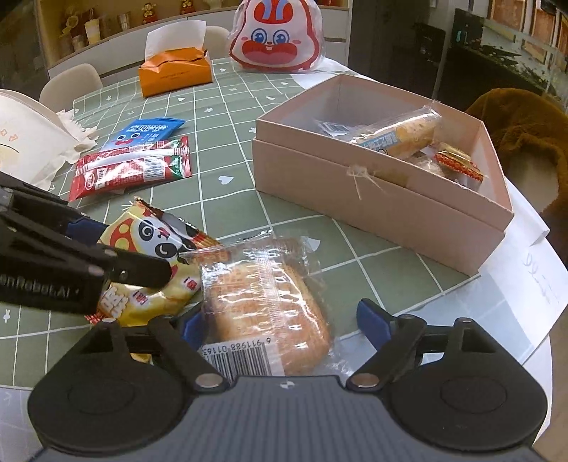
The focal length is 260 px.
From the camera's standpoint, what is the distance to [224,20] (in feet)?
3.135

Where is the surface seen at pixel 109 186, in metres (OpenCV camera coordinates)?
(-0.180, -0.055, 0.222)

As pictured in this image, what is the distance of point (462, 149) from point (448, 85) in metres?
2.134

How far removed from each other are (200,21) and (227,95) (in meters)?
0.225

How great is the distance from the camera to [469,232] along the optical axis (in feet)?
0.499

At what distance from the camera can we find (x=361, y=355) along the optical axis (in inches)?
5.58

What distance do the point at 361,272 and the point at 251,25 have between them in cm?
56.5

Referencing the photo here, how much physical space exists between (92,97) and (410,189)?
2.422 ft

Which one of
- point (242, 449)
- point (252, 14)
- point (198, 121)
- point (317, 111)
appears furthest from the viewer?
point (252, 14)

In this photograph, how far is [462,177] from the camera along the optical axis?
21.8 centimetres

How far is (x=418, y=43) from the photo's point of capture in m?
1.622

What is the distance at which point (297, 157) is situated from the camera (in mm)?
187

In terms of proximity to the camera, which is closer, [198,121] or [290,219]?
[290,219]

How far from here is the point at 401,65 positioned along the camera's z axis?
186.0 cm

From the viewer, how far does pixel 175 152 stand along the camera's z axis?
0.261 m

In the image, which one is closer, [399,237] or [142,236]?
[142,236]

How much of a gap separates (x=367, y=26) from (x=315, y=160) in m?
2.720

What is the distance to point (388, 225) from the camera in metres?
0.187

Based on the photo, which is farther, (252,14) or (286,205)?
(252,14)

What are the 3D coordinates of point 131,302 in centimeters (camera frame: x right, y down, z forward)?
(-9.2, 3.7, 13.5)

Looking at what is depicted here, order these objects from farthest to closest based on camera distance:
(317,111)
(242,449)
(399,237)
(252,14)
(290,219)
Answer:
(252,14) > (317,111) > (290,219) > (399,237) > (242,449)

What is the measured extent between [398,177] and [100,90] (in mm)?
724

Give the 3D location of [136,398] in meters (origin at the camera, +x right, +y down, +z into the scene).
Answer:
(-0.033, 0.035, 0.044)
